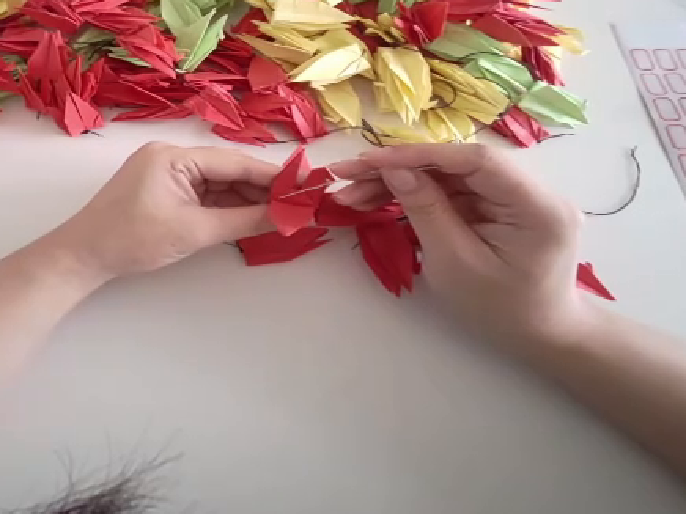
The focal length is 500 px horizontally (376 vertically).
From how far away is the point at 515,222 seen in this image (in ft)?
0.746

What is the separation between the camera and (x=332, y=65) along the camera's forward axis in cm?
27.7

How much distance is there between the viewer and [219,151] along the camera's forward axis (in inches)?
9.15

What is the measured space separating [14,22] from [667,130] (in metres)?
0.417

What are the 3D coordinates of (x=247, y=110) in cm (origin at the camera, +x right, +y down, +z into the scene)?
(-5.1, -11.0, 28.0)

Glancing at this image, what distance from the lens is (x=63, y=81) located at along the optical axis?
23.7 cm

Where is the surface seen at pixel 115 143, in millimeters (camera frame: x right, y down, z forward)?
(-133, -84, 273)

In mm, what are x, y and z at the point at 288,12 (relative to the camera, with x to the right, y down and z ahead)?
(-23, -181, 255)

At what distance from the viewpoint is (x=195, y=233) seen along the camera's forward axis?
22.1 centimetres

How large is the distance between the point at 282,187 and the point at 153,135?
0.340 ft

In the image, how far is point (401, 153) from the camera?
0.214 meters

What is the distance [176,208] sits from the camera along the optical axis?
8.65 inches

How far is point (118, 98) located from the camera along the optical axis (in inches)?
10.25

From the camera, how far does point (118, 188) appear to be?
0.216 m
